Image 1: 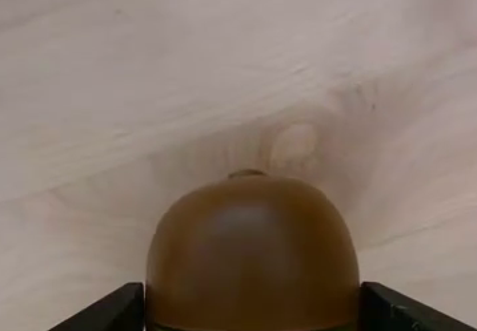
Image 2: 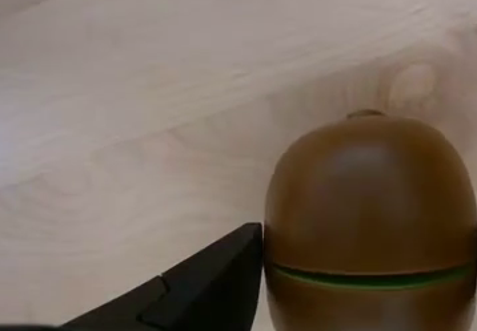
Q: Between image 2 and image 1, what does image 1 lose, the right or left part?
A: left
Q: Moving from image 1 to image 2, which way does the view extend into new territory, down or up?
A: down
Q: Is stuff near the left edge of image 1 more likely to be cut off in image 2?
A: no
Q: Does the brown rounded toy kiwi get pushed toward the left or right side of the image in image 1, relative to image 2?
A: left
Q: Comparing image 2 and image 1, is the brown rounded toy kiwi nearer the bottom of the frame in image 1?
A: yes
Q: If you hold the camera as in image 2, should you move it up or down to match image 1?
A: up
